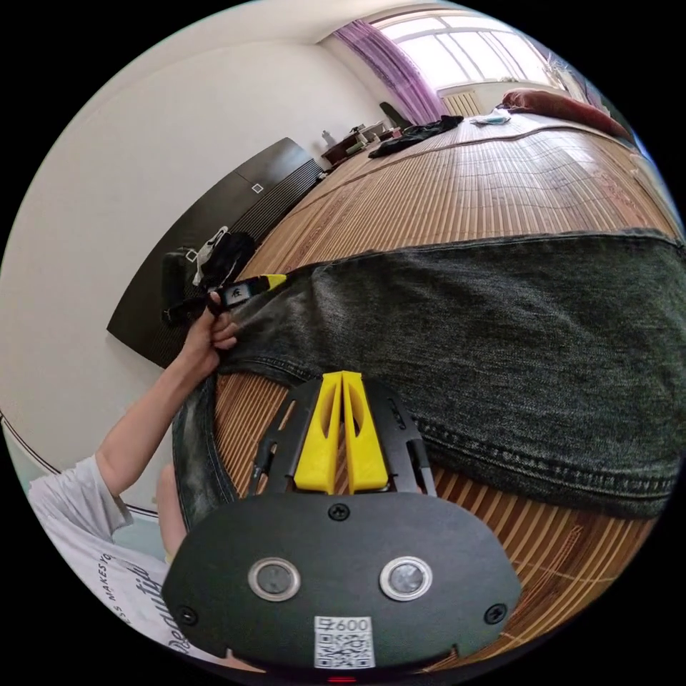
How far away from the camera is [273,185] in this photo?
3.891 ft

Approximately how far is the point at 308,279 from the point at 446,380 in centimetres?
26.6

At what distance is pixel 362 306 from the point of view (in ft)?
0.68

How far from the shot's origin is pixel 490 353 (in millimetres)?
112

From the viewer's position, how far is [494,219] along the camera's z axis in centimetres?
15.3

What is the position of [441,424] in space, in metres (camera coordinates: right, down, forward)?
(0.061, 0.045, 0.111)

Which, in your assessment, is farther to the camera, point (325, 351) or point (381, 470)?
point (325, 351)

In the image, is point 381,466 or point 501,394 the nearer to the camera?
point 381,466

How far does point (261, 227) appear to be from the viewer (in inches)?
47.35

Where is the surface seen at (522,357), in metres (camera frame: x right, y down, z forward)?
(0.113, 0.004, 0.096)

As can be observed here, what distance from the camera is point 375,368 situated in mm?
162

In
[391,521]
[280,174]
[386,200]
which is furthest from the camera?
[280,174]

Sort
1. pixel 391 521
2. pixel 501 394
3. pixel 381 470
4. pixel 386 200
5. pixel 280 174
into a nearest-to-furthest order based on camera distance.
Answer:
pixel 391 521, pixel 381 470, pixel 501 394, pixel 386 200, pixel 280 174

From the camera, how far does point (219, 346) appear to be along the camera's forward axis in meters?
0.31

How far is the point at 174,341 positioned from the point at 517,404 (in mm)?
1464

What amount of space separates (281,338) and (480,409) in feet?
0.79

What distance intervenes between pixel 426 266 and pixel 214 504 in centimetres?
39.8

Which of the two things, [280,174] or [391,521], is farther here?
[280,174]

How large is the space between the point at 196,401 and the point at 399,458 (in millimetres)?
489

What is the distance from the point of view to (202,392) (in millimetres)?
385

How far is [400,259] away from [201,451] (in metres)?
0.42

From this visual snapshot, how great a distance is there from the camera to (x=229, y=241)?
0.75 m

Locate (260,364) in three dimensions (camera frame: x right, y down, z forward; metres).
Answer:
(-0.118, 0.018, 0.273)
